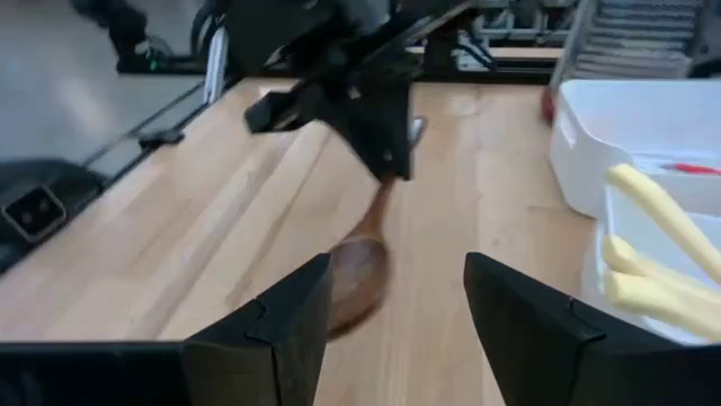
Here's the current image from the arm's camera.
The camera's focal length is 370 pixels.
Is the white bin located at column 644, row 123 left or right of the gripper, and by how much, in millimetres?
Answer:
For the white bin located at column 644, row 123: 296 mm to the right.
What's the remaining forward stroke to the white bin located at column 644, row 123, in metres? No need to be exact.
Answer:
I'd say 0.30 m.
